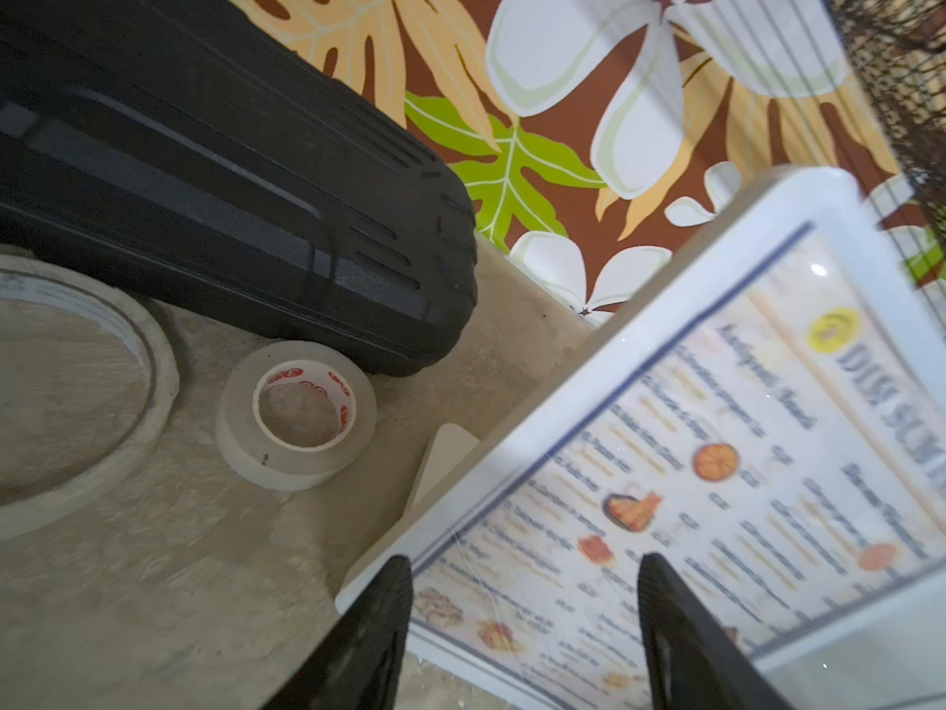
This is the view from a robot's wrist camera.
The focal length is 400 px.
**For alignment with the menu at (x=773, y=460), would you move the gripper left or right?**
right

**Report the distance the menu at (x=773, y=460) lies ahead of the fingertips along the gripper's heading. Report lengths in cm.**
approximately 3.6 cm

